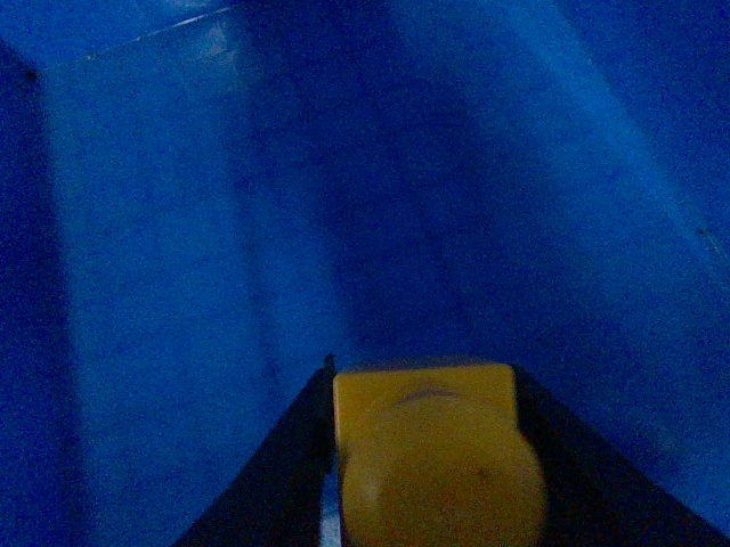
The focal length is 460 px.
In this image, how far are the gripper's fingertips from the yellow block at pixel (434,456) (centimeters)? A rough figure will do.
Around 3 centimetres

